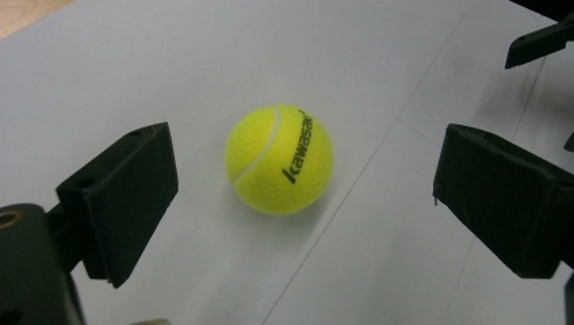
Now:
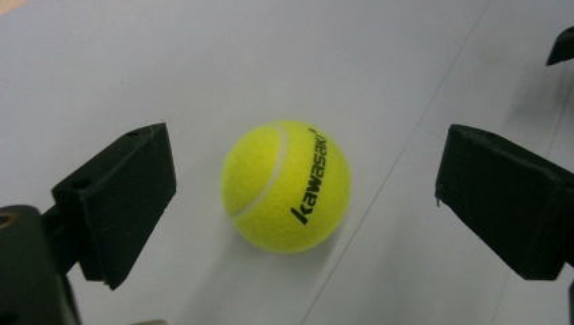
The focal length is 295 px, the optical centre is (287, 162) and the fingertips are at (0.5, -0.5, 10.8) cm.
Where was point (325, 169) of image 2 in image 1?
[310, 140]
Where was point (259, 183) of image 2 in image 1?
[256, 149]
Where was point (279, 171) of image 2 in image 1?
[273, 139]
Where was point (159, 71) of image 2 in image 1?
[169, 72]
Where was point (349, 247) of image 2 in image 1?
[334, 219]
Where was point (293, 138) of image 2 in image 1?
[285, 115]
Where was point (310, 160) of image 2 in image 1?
[298, 131]
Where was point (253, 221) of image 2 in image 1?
[251, 181]
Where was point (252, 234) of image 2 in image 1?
[250, 194]
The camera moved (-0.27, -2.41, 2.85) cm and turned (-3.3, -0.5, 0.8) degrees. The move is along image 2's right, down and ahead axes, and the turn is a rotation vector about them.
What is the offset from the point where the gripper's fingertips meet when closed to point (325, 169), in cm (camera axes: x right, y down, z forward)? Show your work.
In image 1: (310, 140)
Lens distortion: small
With the camera's turn undone = (310, 140) rotated by (3.3, 0.5, -0.8) degrees = (312, 122)
Disparity in y = 122 − 169 = -47 px
Pixels from centre = 122 − 162 = -40 px
Depth = (focal length × move down − pixels from centre × move ahead) / disparity = (295 × (-2.41) − (-40) × 2.85) / (-47) = (-710.95 − (-114)) / (-47) = -596.95 / (-47) = 12.7 cm
Right of the camera = (x − centre x) × depth / focal length = (325 − 287) × 12.7 / 295 = 1.6 cm
Down from the camera = (y − centre y) × depth / focal length = (169 − 162) × 12.7 / 295 = 0.3 cm
From the fingertips = (right, down, depth) − fingertips = (1.6, 0.3, 12.7) − (0.5, -0.5, 10.8) = (1.1, 0.8, 1.9) cm
Between the fingers? no
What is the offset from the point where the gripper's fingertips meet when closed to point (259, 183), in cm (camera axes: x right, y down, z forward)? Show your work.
In image 1: (256, 149)
Lens distortion: small
With the camera's turn undone = (256, 149) rotated by (3.3, 0.5, -0.8) degrees = (258, 132)
Disparity in y = 132 − 183 = -51 px
Pixels from centre = 132 − 162 = -30 px
Depth = (focal length × move down − pixels from centre × move ahead) / disparity = (295 × (-2.41) − (-30) × 2.85) / (-51) = (-710.95 − (-85.5)) / (-51) = -625.45 / (-51) = 12.3 cm
Right of the camera = (x − centre x) × depth / focal length = (259 − 287) × 12.3 / 295 = -1.2 cm
Down from the camera = (y − centre y) × depth / focal length = (183 − 162) × 12.3 / 295 = 0.9 cm
From the fingertips = (right, down, depth) − fingertips = (-1.2, 0.9, 12.3) − (0.5, -0.5, 10.8) = (-1.7, 1.4, 1.5) cm
Between the fingers? maybe
